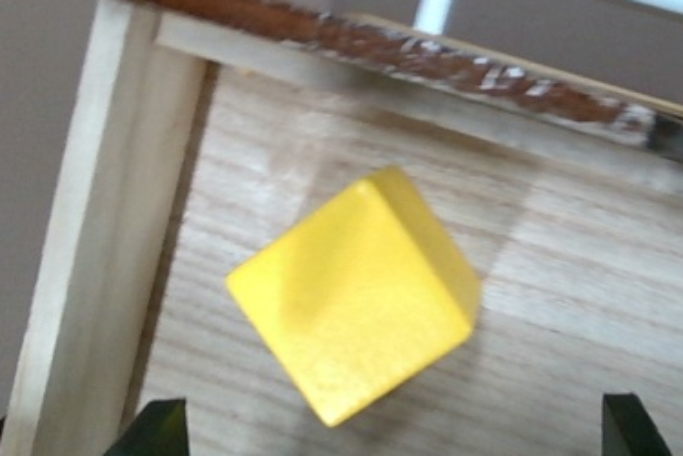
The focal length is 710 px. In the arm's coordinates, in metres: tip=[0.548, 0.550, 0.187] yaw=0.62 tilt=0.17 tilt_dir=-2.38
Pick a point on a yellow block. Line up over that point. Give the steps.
Yellow block: pixel (362, 295)
Going straight down, the gripper lands at: (408, 380)
Error right in the picture ≈ -0.012 m
Error up in the picture ≈ 0.022 m
Picture right, in the arm's axes = (cos(yaw), sin(yaw)) = (cos(0.62), sin(0.62)) = (0.814, 0.581)
Picture up, in the arm's axes = (-sin(yaw), cos(yaw)) = (-0.581, 0.814)
Move = error right * picture right + error up * picture up = -0.012 * (0.814, 0.581) + 0.022 * (-0.581, 0.814) = (-0.023, 0.011) m
Target = tip + move = (0.548, 0.550) + (-0.023, 0.011) = (0.525, 0.561) m
Length of the move = sqrt((-0.023)^2 + 0.011^2) = 0.025 m
Lined up before moving (within 0.02 m)? 0.025 >= 0.02, so no
